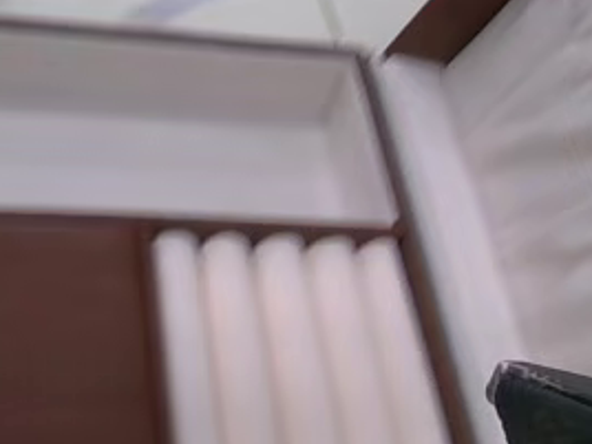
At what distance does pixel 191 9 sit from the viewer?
1.103 feet

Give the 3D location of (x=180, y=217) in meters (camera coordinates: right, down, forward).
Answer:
(-0.029, -0.001, 0.216)

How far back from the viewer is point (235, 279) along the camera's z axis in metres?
0.215

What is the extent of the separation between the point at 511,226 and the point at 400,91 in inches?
2.17

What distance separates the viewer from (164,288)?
204 mm

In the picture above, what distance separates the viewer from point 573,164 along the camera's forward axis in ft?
0.780

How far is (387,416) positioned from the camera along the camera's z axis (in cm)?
20.8

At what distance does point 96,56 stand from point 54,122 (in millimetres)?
24

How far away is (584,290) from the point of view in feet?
0.749

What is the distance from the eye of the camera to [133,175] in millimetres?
250

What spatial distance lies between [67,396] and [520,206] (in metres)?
0.136

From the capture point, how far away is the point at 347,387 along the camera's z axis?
208mm

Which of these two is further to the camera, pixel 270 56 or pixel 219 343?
pixel 270 56

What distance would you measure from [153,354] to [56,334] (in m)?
0.022

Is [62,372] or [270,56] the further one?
[270,56]

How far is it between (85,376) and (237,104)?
0.114 metres

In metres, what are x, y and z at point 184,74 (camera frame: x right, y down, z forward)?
(-0.033, -0.043, 0.255)

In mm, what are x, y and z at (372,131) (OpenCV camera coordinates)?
(21, -25, 258)

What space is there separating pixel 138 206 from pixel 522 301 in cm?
10.7

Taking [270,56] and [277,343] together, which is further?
[270,56]

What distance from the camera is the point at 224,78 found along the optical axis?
260 millimetres
